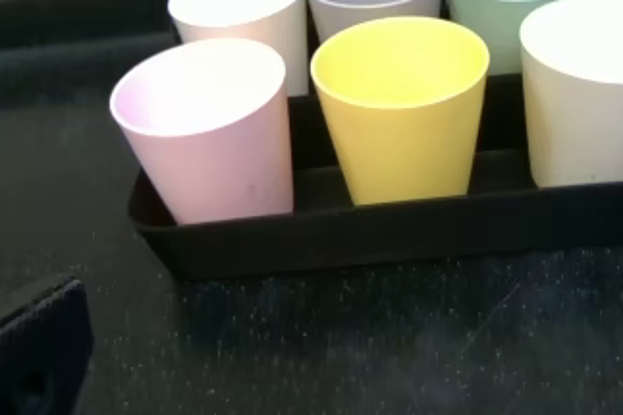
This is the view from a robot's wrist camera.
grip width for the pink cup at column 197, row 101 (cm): 6.6
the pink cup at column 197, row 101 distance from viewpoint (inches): 11.4
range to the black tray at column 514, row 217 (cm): 26.9
